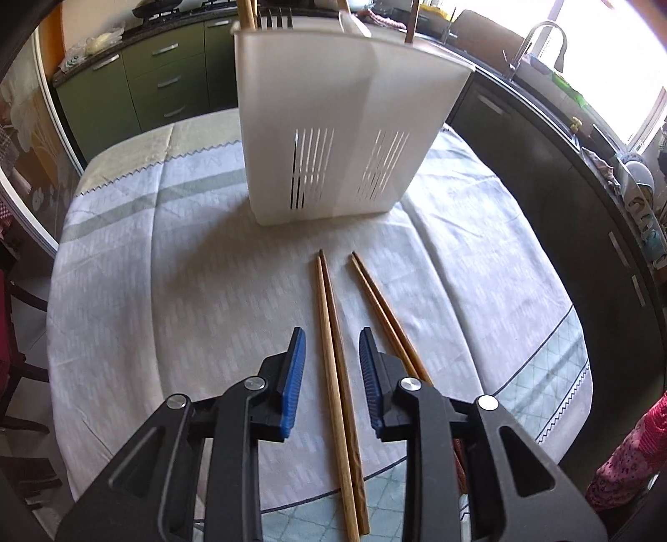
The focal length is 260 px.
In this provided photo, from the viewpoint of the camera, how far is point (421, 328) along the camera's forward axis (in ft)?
0.624

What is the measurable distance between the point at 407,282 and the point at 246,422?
0.173m

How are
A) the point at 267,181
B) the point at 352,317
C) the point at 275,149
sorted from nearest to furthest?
the point at 275,149 < the point at 267,181 < the point at 352,317

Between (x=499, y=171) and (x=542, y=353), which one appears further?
(x=499, y=171)

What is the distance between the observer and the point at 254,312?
17.6cm

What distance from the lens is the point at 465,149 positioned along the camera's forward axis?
33.9 cm

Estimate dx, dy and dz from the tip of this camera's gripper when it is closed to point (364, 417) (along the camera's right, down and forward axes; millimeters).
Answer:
(23, 63, 24)

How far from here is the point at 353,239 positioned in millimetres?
216

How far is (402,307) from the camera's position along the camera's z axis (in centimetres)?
19.6

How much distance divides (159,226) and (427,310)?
0.245 metres

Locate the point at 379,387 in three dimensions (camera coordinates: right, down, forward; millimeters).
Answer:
(16, 37, 77)

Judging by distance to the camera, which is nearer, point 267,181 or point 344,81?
point 344,81

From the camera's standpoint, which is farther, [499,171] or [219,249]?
[499,171]

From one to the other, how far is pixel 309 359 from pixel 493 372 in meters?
0.161

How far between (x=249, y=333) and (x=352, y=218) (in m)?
0.131

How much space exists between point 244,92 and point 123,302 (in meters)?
0.179

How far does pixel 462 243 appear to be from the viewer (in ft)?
0.781

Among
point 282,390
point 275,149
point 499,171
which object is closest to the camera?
point 282,390

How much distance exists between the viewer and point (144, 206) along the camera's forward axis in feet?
0.655

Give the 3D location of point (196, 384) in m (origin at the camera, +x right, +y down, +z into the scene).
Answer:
(-0.092, 0.075, 0.145)

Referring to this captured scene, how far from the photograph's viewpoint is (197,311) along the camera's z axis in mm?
168

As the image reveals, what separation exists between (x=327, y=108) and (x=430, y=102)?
0.066 meters

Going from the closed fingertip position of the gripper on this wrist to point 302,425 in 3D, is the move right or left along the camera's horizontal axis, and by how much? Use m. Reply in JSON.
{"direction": "left", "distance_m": 0.019}

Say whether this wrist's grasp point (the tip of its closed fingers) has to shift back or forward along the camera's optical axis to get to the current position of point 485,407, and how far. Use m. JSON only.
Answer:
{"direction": "back", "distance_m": 0.072}

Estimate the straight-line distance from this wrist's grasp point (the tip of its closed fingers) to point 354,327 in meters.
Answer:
0.055

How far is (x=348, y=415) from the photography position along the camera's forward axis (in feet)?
0.499

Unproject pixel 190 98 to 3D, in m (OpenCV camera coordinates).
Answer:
(-0.846, -1.054, 1.103)
